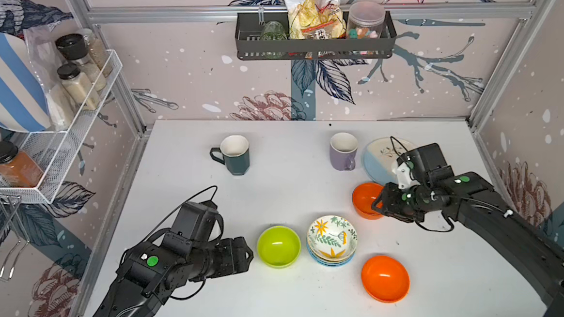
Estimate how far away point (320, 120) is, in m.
1.261
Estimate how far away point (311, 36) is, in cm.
85.6
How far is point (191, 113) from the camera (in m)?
1.240
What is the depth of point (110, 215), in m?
1.065
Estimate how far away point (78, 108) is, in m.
0.763
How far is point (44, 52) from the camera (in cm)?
72.5
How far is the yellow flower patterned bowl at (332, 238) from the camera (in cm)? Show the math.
Edges: (315, 220), (350, 255)
True size ≈ 12.0 cm
Size in the image = √((350 - 315)² + (255 - 220)²) = 49 px
Focal length ≈ 350 px
Depth = focal length × true size / size in the image = 350 × 12.0 / 49 = 85.7 cm
